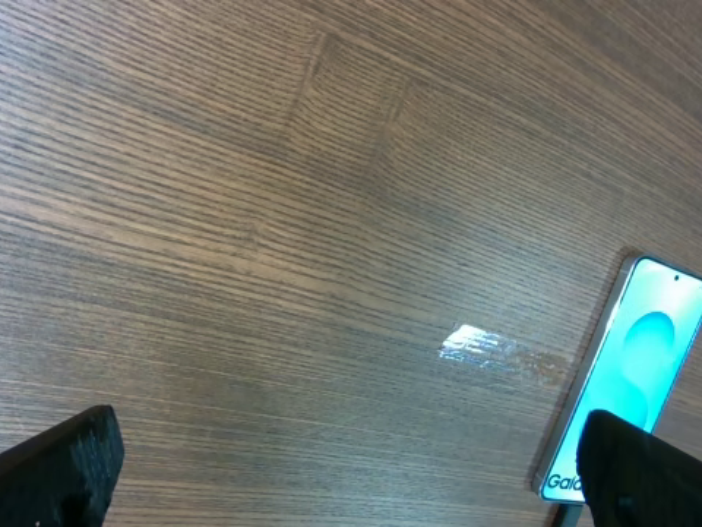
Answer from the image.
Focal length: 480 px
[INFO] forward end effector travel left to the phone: 153 mm
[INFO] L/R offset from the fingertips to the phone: Right by 165 mm
